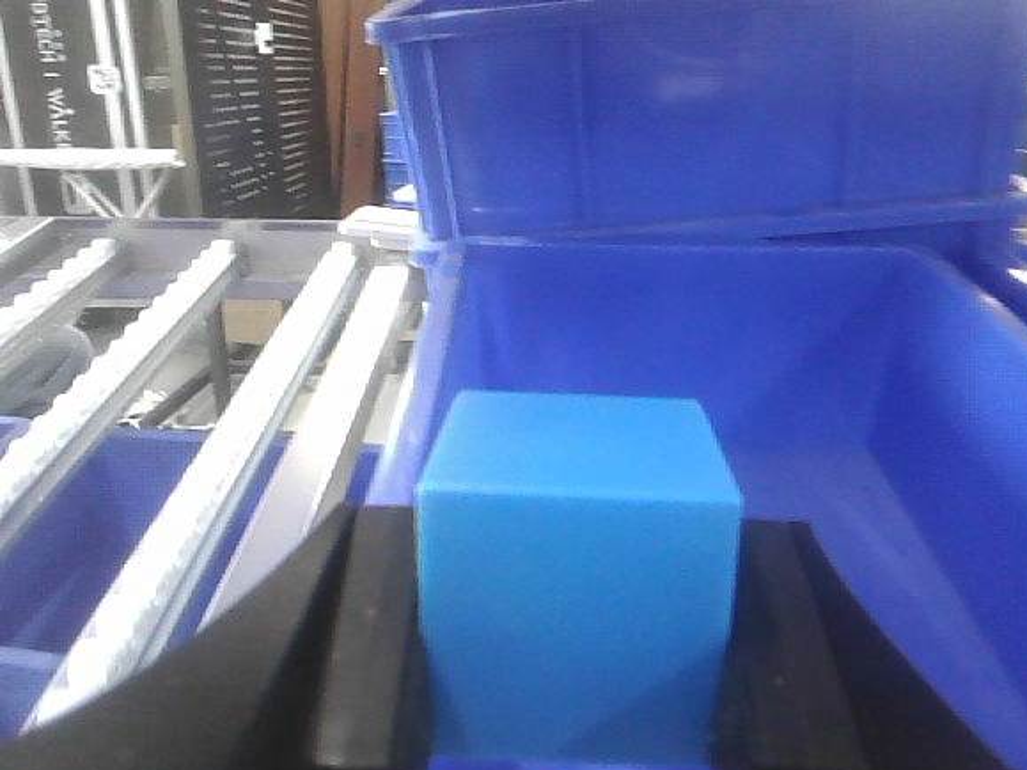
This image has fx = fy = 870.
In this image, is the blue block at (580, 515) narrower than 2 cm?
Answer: No.
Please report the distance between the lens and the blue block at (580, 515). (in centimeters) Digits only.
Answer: 9.6
